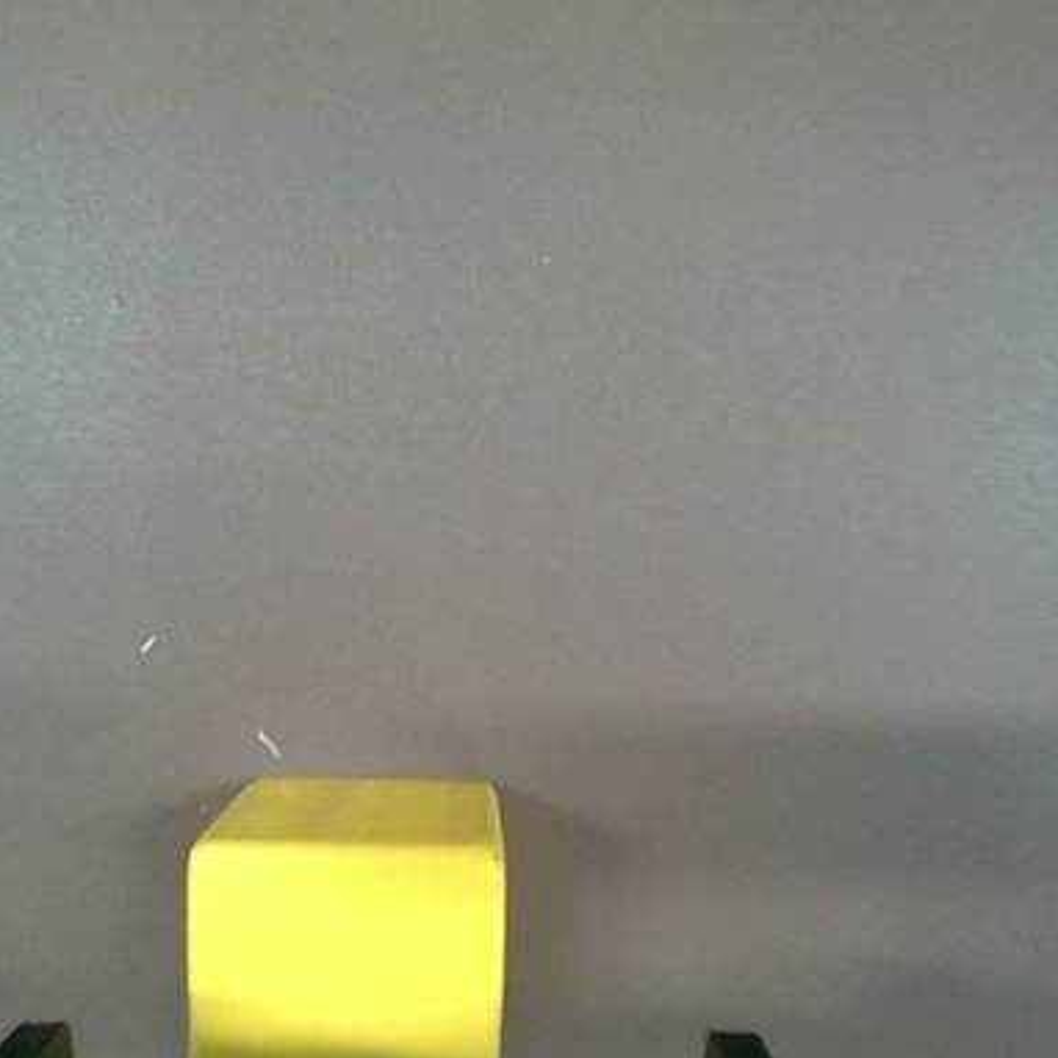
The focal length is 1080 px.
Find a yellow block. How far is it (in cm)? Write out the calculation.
Location: (344, 956)
Edges: (186, 962), (505, 962)
Apparent size = 505 - 186 = 319 px
Physical size: about 4.9 cm
Depth = focal length * physical size / apparent size = 1080 * 4.9 / 319 = 16.6 cm
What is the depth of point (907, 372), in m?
0.20
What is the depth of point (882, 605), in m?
0.21
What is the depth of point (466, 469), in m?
0.21
